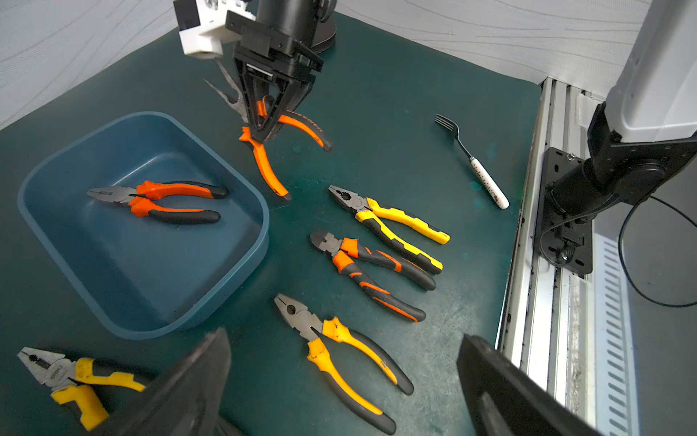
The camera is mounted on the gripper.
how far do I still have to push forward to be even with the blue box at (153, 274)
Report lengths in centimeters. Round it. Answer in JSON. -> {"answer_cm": 15}
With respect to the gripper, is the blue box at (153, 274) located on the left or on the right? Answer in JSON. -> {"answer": "left"}
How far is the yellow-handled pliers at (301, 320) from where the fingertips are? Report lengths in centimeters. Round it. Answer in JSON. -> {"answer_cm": 18}
